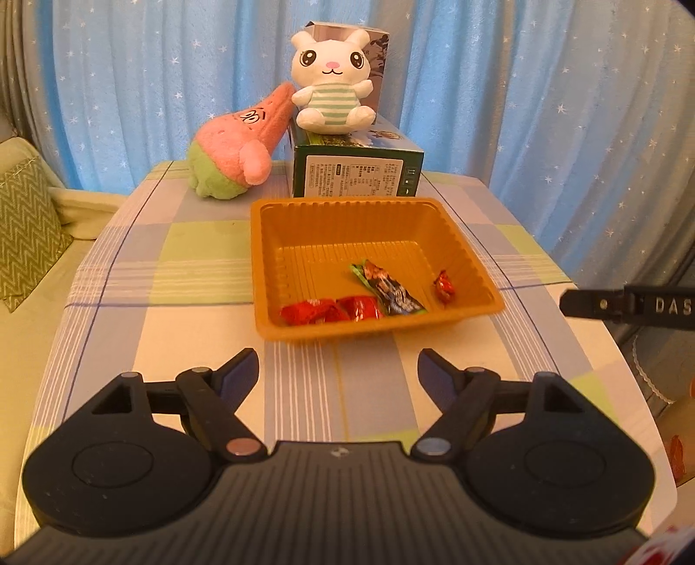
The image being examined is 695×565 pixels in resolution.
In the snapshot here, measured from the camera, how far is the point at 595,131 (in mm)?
626

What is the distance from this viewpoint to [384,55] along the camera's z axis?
467mm

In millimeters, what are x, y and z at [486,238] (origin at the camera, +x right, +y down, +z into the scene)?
(265, -67, 541)

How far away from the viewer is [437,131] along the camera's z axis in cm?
76.9

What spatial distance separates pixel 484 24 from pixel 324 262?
0.662 m

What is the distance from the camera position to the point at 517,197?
835 millimetres

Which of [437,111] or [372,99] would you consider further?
[437,111]

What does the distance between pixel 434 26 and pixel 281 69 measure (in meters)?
0.390

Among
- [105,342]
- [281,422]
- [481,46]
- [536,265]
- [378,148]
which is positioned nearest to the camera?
[281,422]

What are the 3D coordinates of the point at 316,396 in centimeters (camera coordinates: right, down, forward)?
(-2.2, 11.7, 29.8)

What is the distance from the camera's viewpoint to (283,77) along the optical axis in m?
0.697

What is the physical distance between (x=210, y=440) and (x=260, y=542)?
3.0 cm

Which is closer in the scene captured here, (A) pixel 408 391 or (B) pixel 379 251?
(A) pixel 408 391

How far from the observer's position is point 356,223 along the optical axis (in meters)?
0.447

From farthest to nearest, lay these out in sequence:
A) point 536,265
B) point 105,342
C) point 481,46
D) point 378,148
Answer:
1. point 481,46
2. point 536,265
3. point 378,148
4. point 105,342

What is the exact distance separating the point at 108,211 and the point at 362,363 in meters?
0.941

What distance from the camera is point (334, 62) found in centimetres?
39.7

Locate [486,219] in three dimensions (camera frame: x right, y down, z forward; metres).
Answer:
(0.294, -0.112, 0.594)

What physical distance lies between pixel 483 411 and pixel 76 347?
1.331ft

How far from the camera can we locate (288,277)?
405 millimetres

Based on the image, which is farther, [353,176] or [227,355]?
[353,176]

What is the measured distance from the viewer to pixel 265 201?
1.326 ft

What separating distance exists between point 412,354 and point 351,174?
0.911 ft
